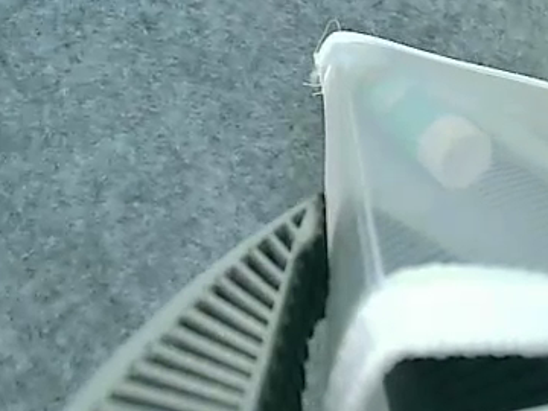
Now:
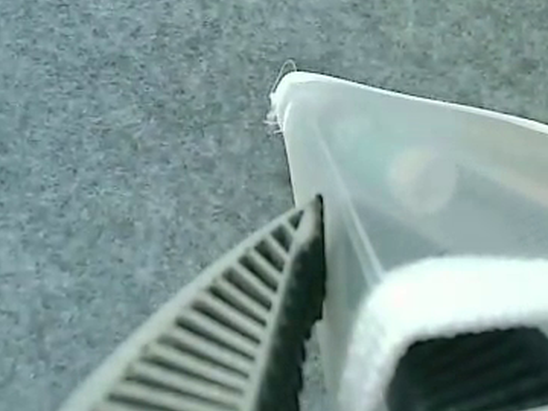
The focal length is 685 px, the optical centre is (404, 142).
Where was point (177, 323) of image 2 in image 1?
on the gripper
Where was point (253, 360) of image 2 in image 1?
on the gripper
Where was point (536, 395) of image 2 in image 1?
on the gripper
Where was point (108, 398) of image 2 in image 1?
on the gripper
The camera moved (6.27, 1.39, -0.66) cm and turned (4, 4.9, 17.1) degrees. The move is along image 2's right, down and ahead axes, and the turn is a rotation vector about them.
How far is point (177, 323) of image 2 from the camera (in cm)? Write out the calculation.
Same point in image 1: it moves with the camera, so can't triangulate
Depth: about 9.9 cm
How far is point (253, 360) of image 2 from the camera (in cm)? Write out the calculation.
Same point in image 1: it moves with the camera, so can't triangulate
Depth: about 9.3 cm
